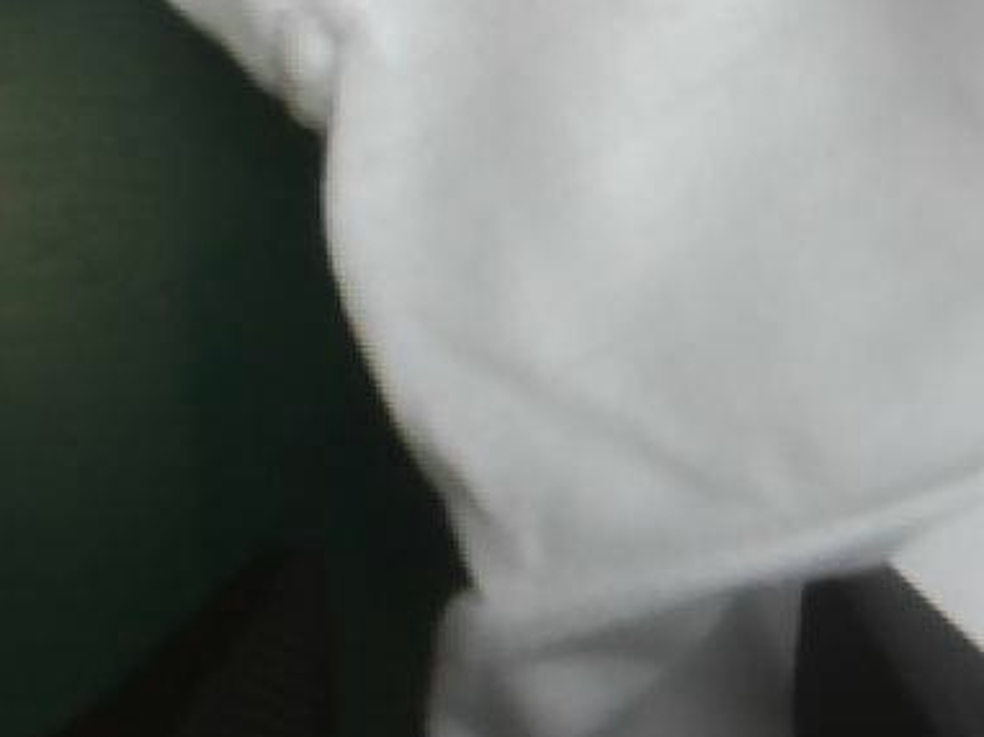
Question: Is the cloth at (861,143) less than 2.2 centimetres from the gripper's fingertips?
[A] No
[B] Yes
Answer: [A]

